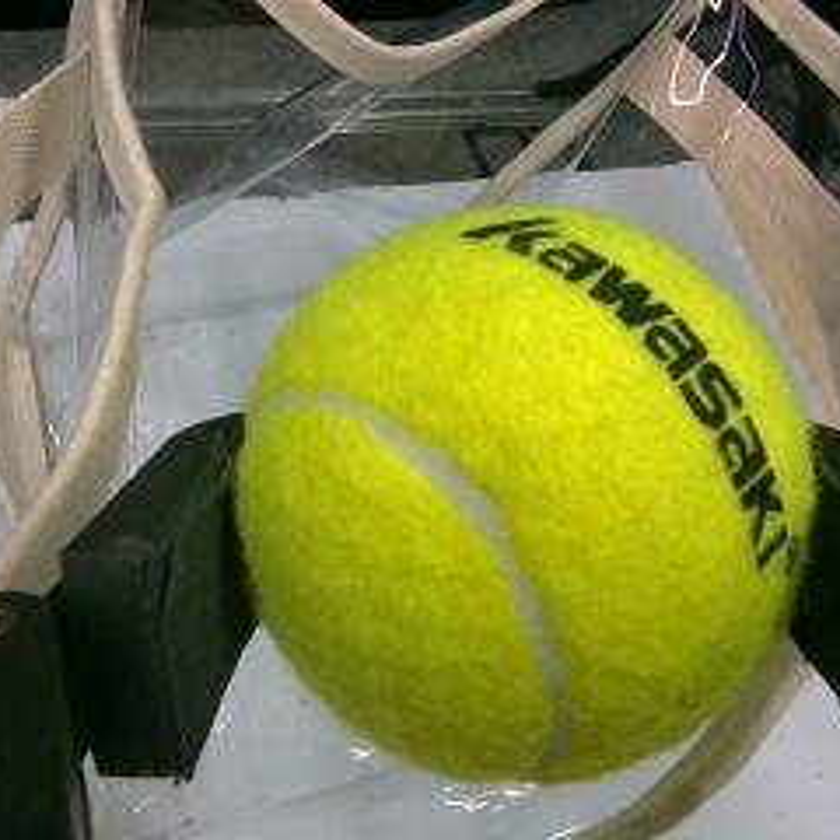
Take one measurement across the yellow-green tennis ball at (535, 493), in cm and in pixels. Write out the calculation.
Actual size ≈ 6.0 cm
Opposite edges: (239, 493), (813, 493)
Apparent size = 813 - 239 = 574 px
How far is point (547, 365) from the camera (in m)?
0.068
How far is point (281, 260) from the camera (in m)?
0.356
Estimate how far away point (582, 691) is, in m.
0.070
